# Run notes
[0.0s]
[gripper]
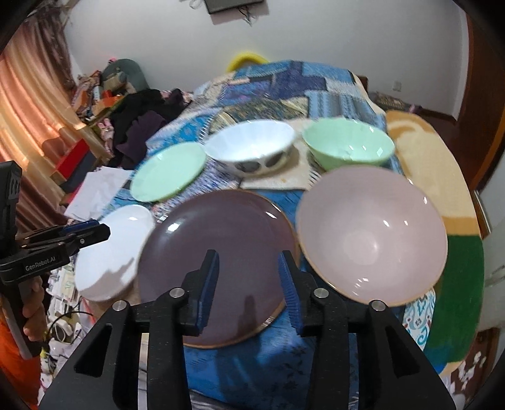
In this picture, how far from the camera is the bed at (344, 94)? 16.9 inches
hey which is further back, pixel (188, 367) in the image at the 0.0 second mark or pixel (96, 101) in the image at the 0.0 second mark pixel (96, 101) in the image at the 0.0 second mark
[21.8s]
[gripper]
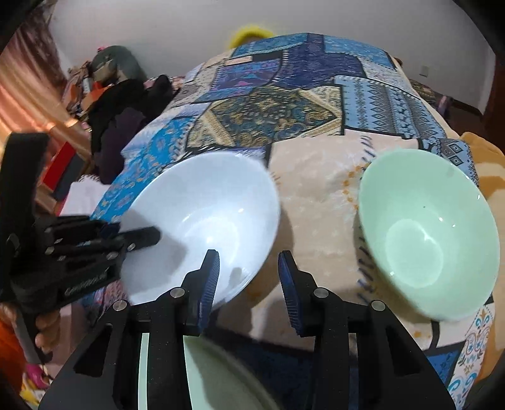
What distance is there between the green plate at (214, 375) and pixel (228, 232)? 4.5 inches
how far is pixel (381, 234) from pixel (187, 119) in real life 13.7 inches
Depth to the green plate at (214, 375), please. 3.5 inches
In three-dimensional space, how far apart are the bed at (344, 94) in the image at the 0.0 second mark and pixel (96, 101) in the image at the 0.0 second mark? 70.4 inches
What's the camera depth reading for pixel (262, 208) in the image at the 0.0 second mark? 8.6 inches
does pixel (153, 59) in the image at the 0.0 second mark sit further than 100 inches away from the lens no
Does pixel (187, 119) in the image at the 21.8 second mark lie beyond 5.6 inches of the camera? yes
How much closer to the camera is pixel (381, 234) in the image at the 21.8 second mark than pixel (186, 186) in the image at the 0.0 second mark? 7.7 inches
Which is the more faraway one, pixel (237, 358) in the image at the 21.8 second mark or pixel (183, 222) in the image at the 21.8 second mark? pixel (183, 222) in the image at the 21.8 second mark
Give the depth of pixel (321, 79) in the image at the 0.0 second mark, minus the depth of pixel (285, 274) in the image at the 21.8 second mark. 15.5 inches
